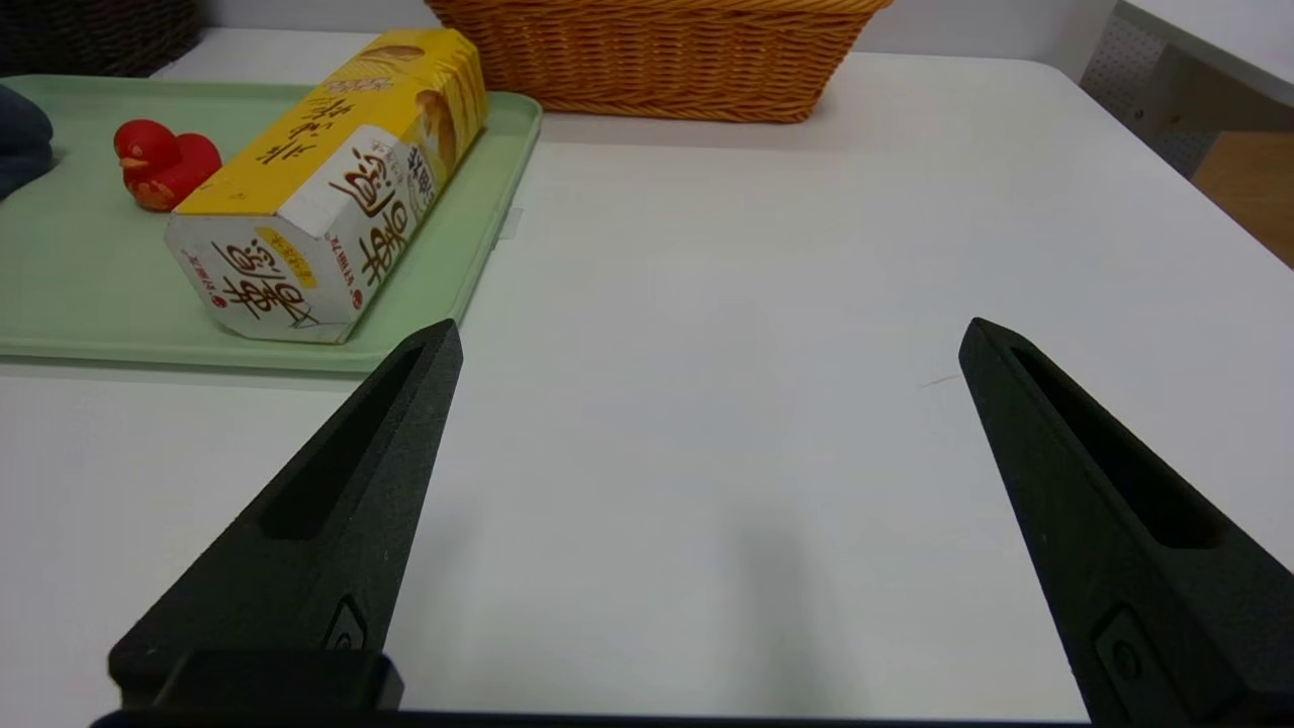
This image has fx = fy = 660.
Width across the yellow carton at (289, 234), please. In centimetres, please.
7.4

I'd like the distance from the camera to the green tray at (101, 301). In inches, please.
11.3

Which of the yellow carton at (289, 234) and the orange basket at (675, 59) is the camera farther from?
orange basket

